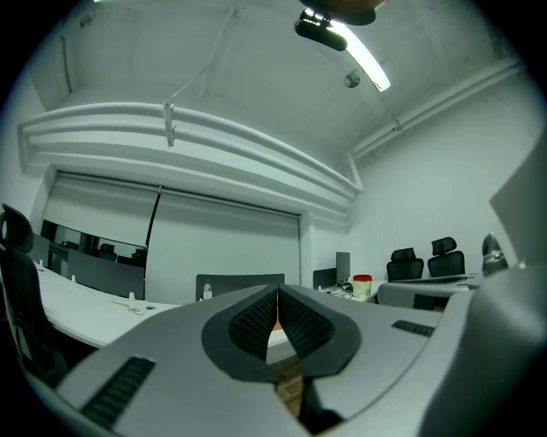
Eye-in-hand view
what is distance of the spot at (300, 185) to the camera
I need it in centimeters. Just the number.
170.8
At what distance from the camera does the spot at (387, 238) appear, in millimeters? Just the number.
1670
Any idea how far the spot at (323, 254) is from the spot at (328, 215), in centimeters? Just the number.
68.0
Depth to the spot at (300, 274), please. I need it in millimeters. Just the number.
1713
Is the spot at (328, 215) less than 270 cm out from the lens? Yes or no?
yes
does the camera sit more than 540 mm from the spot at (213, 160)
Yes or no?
yes
